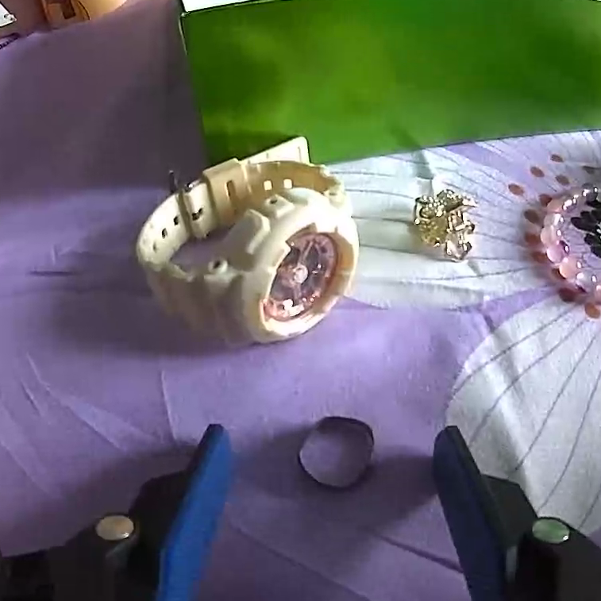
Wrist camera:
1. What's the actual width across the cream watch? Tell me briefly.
I'd put it at 5.8 cm.
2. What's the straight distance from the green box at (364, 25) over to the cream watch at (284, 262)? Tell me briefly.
8.2 cm
